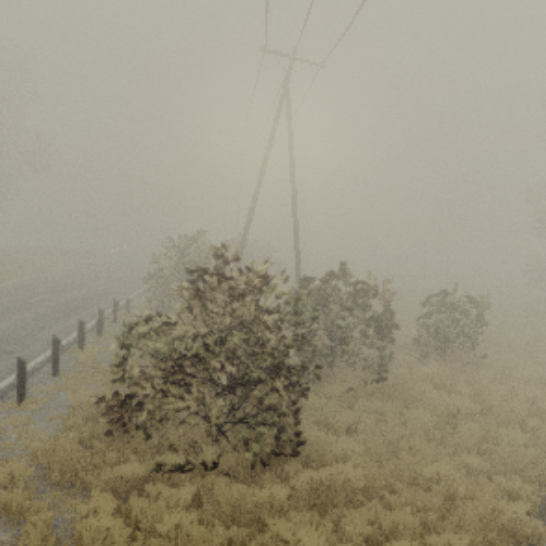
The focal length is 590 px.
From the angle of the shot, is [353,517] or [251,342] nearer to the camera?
[353,517]

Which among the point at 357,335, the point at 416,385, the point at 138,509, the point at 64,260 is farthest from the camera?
the point at 64,260

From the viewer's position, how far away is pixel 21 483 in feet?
27.6

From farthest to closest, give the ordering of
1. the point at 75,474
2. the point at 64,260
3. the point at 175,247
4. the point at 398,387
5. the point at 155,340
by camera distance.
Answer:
the point at 64,260 > the point at 175,247 > the point at 398,387 > the point at 155,340 > the point at 75,474

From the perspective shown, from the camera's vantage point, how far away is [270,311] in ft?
32.2

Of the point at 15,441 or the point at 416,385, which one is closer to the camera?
the point at 15,441

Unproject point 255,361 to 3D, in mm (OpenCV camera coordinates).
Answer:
(-304, 1485, 9925)

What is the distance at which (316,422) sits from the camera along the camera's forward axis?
42.4 ft

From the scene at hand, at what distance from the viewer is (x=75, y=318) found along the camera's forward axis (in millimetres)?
22801

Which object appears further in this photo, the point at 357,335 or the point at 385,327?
the point at 357,335

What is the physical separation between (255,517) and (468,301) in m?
13.2

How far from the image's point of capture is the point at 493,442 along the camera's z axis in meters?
12.5

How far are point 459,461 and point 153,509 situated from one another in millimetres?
5932

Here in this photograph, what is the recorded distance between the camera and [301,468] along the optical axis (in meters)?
10.0

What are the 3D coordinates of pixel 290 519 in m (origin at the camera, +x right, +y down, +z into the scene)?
(0.24, 3.53, 8.52)

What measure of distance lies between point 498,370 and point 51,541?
49.5ft

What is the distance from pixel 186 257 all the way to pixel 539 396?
49.0 feet

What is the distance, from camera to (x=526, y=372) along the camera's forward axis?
58.0ft

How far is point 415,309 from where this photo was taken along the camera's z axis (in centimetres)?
3135

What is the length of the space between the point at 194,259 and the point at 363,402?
1315 centimetres

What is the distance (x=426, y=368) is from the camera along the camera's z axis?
17.1 meters
